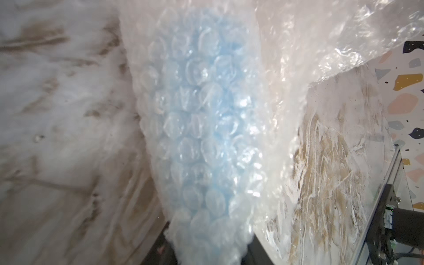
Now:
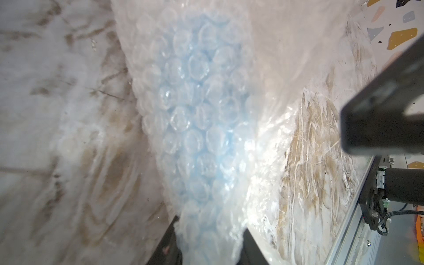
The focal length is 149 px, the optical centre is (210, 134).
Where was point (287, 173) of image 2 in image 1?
[299, 206]
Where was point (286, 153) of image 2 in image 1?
[299, 184]
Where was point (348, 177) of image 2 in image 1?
[356, 214]
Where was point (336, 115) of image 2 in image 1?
[346, 150]
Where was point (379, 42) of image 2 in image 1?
[386, 82]
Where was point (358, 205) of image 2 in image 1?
[366, 244]
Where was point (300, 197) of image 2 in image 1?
[311, 231]
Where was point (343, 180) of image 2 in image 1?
[351, 216]
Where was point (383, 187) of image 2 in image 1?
[390, 227]
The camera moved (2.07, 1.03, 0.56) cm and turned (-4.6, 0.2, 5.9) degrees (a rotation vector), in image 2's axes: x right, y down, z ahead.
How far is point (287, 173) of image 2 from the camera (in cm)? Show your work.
In image 1: (299, 206)
Lens distortion: small
Without the rotation = (299, 206) rotated by (4.6, -0.2, -5.9) degrees = (302, 183)
Disparity in x = 302 - 287 = 15 px
Pixels from centre = 302 - 210 = 92 px
Depth = (focal length × move right - pixels from centre × move ahead) / disparity = (149 × 2.07 - 92 × 0.56) / 15 = (308.43 - 51.52) / 15 = 256.91 / 15 = 17.1 cm
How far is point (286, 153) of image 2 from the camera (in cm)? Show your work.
In image 1: (299, 184)
Lens distortion: small
Without the rotation = (299, 184) rotated by (4.6, -0.2, -5.9) degrees = (300, 162)
Disparity in x = 300 - 286 = 14 px
Pixels from centre = 300 - 210 = 90 px
Depth = (focal length × move right - pixels from centre × move ahead) / disparity = (149 × 2.07 - 90 × 0.56) / 14 = (308.43 - 50.4) / 14 = 258.03 / 14 = 18.4 cm
